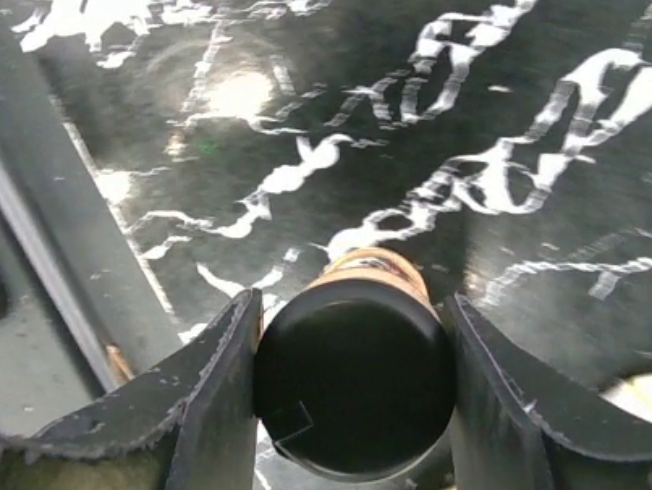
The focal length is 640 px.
Which one is less deep in the scene, the point at (427, 395) or the point at (0, 67)?
1: the point at (0, 67)
2: the point at (427, 395)
=> 2
Is the point at (337, 29) more than 50 centimetres from where the picture was taken?
1: No
2: Yes
=> 1
Please determine how far apart the point at (238, 88) and the point at (337, 29) are.
1: 4.2 centimetres
2: 39.8 centimetres
3: 8.9 centimetres
4: 18.8 centimetres
=> 1
From the viewpoint of this shot, is the point at (238, 88) under 36 centimetres away?
1: No
2: Yes
=> 2
Is the separation between the point at (219, 235) and the camera under 20 centimetres?
1: No
2: Yes
=> 1
What's the z-distance of the point at (151, 18) from the camera?
1: 23.5 centimetres
2: 37.7 centimetres
=> 1
The point at (180, 287) is how far from the camera?
1: 49.2 centimetres
2: 69.7 centimetres
3: 34.7 centimetres
4: 24.5 centimetres
=> 4
